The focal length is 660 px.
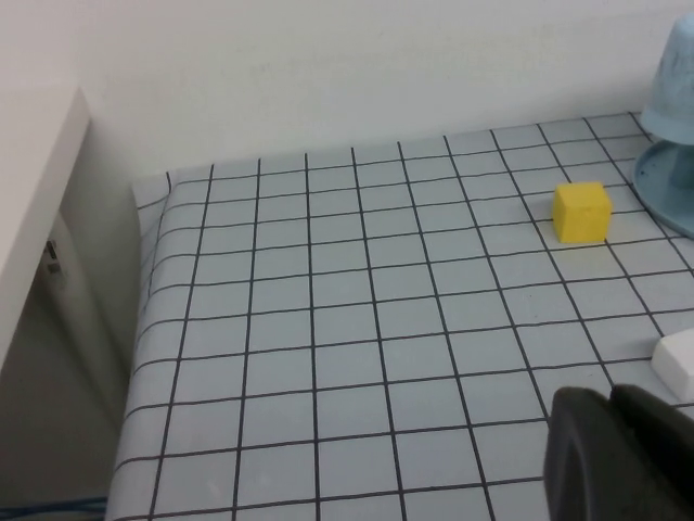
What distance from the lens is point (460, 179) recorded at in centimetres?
67.7

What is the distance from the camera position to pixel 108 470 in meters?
1.098

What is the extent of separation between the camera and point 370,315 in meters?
0.531

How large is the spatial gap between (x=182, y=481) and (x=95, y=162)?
0.431 m

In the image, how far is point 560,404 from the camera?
11.0 centimetres

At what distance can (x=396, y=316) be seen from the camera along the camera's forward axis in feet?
1.733

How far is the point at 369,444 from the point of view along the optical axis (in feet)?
1.433

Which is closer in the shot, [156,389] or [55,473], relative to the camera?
[156,389]

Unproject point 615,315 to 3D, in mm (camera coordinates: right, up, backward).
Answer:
(205, -37, -512)

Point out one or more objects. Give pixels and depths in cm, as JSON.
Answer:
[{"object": "stand", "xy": [664, 190], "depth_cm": 62.6}]

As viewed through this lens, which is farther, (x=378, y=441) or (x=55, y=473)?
(x=55, y=473)

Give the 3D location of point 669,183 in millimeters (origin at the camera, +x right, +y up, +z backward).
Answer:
(304, 80, -631)

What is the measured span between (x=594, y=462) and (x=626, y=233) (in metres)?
0.548

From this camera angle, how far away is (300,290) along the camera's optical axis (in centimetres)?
56.1

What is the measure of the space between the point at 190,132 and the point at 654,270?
47.9 cm

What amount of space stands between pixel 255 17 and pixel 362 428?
414 millimetres

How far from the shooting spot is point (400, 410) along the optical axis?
1.496ft
